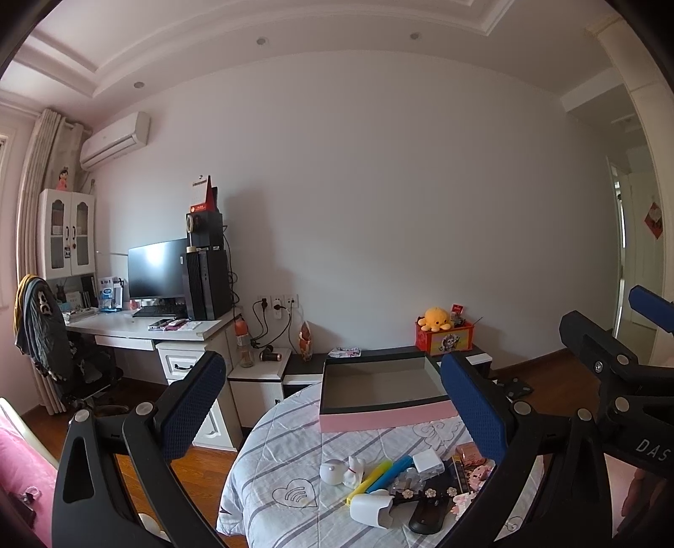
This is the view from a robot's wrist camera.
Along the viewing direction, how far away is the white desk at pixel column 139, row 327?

114 centimeters

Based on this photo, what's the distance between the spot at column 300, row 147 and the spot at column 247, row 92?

65 centimeters

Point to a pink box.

column 381, row 415

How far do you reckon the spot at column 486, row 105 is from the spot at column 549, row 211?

99 centimeters

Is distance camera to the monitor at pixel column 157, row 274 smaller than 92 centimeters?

No

